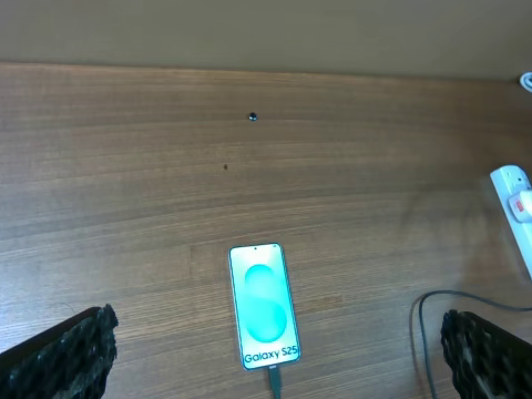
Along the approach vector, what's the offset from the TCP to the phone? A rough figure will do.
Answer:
25 cm
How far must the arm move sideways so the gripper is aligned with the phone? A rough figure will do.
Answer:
2 cm to the left
